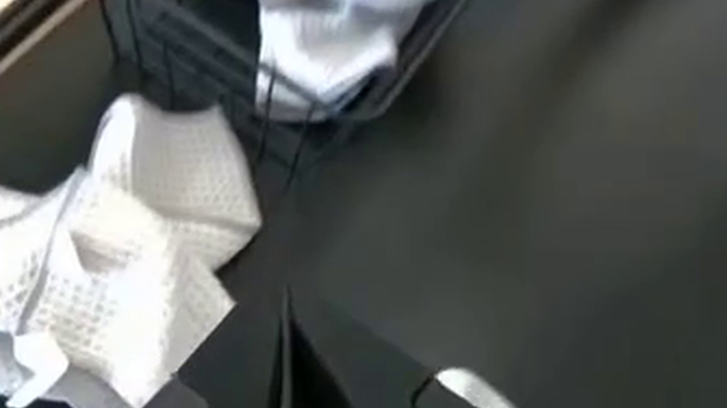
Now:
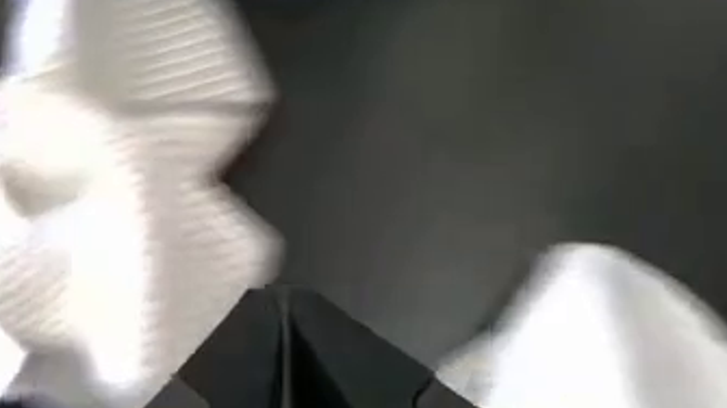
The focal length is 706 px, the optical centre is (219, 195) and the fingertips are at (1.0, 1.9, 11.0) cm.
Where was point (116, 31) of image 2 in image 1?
[164, 156]
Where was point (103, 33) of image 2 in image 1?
[155, 155]
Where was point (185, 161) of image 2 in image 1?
[197, 256]
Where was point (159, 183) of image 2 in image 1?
[179, 267]
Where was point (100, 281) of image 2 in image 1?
[132, 324]
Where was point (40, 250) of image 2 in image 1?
[94, 295]
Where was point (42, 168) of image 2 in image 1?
[102, 239]
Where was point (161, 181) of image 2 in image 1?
[180, 266]
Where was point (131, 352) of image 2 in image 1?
[142, 375]
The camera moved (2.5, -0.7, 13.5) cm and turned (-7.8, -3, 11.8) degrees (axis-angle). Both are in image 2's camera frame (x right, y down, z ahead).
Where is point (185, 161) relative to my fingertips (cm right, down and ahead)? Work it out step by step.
In image 1: (197, 256)
Lens distortion: small
Without the rotation = (197, 256) rotated by (7.8, 3, -11.8) degrees = (237, 160)
Parallax in x = 237 - 185 = 52 px
Pixels from centre = 237 - 219 = 18 px
Depth = (focal length * move right - pixels from centre * move ahead) / parallax = (706 * 2.5 - 18 * 13.5) / 52 = (1765 - 243) / 52 = 1522 / 52 = 29.3 cm
Right of the camera = (x - centre x) * depth / focal length = (185 - 219) * 29.3 / 706 = -1.4 cm
Down from the camera = (y - centre y) * depth / focal length = (161 - 195) * 29.3 / 706 = -1.4 cm
From the fingertips = (right, down, depth) - fingertips = (-1.4, -1.4, 29.3) - (1.0, 1.9, 11.0) = (-2.4, -3.3, 18.3) cm
Between the fingers? no
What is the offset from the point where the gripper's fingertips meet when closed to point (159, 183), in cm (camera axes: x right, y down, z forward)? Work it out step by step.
In image 1: (179, 267)
Lens distortion: small
Without the rotation = (179, 267) rotated by (7.8, 3, -11.8) degrees = (222, 174)
Parallax in x = 222 - 159 = 63 px
Pixels from centre = 222 - 219 = 3 px
Depth = (focal length * move right - pixels from centre * move ahead) / parallax = (706 * 2.5 - 3 * 13.5) / 63 = (1765 - 40.5) / 63 = 1724.5 / 63 = 27.4 cm
Right of the camera = (x - centre x) * depth / focal length = (159 - 219) * 27.4 / 706 = -2.3 cm
Down from the camera = (y - centre y) * depth / focal length = (183 - 195) * 27.4 / 706 = -0.5 cm
From the fingertips = (right, down, depth) - fingertips = (-2.3, -0.5, 27.4) - (1.0, 1.9, 11.0) = (-3.3, -2.4, 16.4) cm
Between the fingers? no
